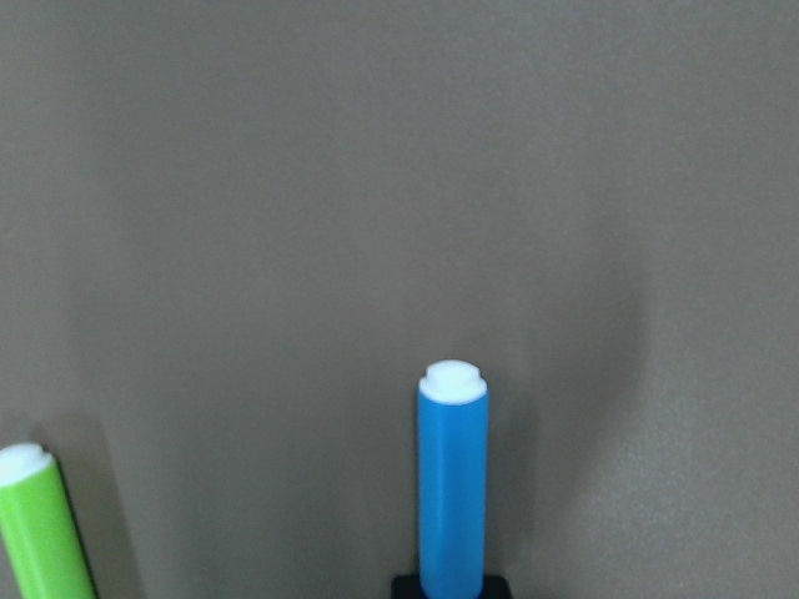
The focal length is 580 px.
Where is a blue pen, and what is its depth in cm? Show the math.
Position in the image: (453, 392)
Opposite edges: (420, 479), (485, 479)
Size in the image = 485 - 420 = 65 px
Physical size ≈ 1.5 cm
Depth = focal length × physical size / size in the image = 580 × 1.5 / 65 = 13.4 cm
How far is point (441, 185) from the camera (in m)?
0.125
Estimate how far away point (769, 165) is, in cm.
11.9
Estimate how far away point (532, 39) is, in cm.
11.8
